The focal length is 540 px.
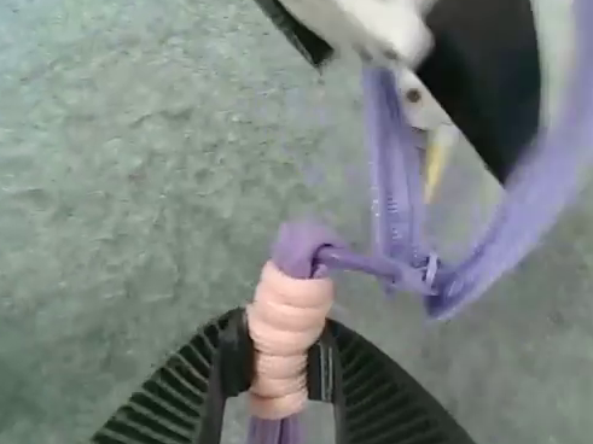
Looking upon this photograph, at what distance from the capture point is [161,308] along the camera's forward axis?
270 mm

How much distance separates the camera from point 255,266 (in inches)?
11.21

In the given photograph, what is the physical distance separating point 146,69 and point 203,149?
0.199 feet

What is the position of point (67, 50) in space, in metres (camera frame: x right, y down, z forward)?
(-0.130, -0.098, 0.316)

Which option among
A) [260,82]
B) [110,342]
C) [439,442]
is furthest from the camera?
[260,82]

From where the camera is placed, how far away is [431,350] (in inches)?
10.92

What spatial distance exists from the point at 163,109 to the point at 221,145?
3.9 centimetres

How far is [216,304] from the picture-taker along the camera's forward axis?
27.3 cm

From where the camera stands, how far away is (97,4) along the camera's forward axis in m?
0.33

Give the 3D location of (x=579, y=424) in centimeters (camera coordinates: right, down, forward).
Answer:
(14.2, 10.2, 27.0)

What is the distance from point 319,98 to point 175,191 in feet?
0.34

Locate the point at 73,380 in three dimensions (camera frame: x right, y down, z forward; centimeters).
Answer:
(-10.1, 7.2, 25.2)

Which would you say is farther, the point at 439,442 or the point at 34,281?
the point at 34,281

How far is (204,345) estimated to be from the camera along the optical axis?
0.11 metres

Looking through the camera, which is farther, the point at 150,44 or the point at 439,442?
the point at 150,44

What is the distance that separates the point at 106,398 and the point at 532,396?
20.7 centimetres

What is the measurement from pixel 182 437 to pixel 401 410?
3.7 cm

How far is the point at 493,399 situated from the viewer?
0.888 feet

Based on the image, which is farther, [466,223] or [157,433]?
[466,223]

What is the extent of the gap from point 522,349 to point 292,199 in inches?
5.73

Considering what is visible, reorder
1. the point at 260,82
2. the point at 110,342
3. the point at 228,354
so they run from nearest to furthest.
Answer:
the point at 228,354, the point at 110,342, the point at 260,82

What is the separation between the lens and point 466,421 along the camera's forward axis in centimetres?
26.5

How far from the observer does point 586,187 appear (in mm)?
333
